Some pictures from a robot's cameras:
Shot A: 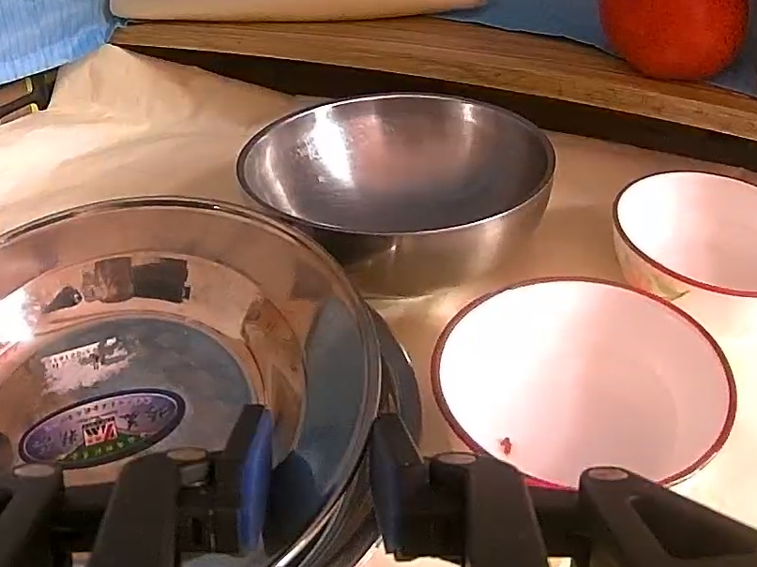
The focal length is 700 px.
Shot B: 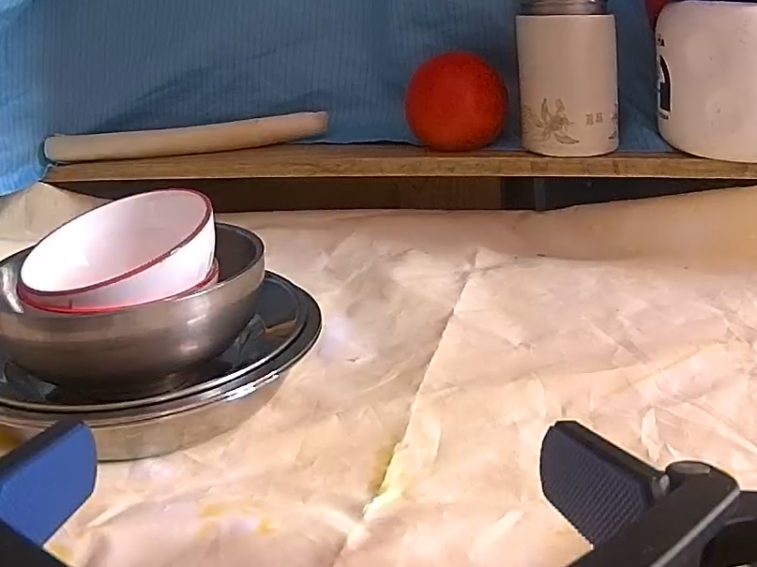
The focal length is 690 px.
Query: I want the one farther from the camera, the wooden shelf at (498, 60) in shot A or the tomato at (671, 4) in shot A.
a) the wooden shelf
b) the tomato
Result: a
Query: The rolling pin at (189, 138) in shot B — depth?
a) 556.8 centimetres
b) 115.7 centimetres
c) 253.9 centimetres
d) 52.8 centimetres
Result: d
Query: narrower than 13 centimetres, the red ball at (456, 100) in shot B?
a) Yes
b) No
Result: a
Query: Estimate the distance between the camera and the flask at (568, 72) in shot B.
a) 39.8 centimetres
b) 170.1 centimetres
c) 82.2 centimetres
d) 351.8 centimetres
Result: a
